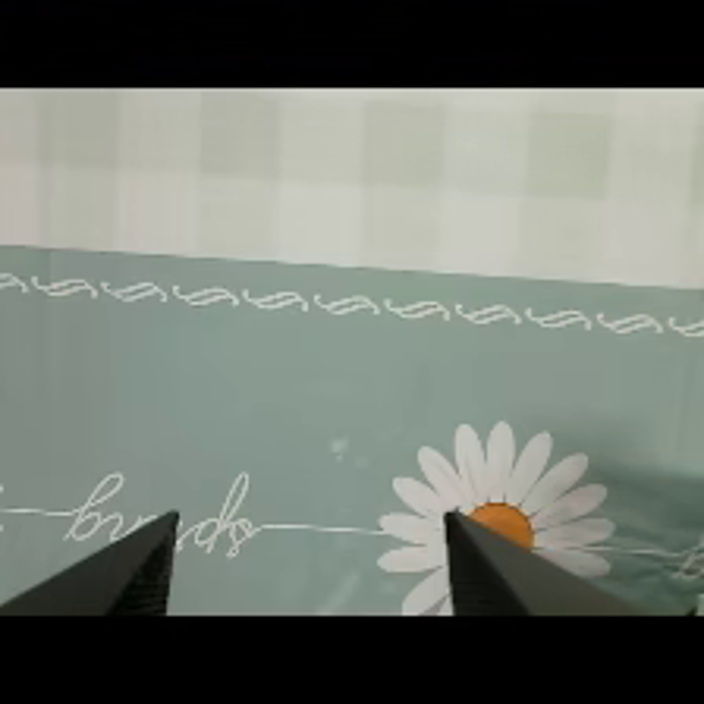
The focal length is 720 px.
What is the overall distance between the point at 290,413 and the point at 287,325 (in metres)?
0.045

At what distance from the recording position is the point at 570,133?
13.87 inches

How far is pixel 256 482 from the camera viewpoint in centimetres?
37.4

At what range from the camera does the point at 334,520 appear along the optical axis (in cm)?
37.5

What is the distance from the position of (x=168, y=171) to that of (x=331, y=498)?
0.605 feet

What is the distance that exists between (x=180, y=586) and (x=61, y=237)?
7.45 inches

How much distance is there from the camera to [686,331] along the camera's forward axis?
0.361 m

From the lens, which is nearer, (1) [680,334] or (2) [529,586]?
(2) [529,586]

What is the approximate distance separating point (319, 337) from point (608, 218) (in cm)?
15.4

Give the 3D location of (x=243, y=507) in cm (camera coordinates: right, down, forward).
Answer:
(-3.2, 6.0, 37.5)

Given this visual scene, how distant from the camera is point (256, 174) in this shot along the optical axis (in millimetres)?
356

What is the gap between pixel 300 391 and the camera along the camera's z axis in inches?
14.53

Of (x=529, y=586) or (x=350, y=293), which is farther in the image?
(x=350, y=293)

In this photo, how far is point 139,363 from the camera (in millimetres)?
369

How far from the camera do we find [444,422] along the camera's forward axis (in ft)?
1.213

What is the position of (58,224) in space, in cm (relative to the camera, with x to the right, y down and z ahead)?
(-12.3, -8.4, 36.0)

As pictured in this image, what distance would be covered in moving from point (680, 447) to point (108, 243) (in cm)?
30.7

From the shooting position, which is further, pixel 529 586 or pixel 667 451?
pixel 667 451

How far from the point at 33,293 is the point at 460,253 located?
216 mm

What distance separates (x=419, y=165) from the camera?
356mm

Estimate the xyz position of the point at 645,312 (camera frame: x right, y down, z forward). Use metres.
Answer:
(0.170, -0.040, 0.361)
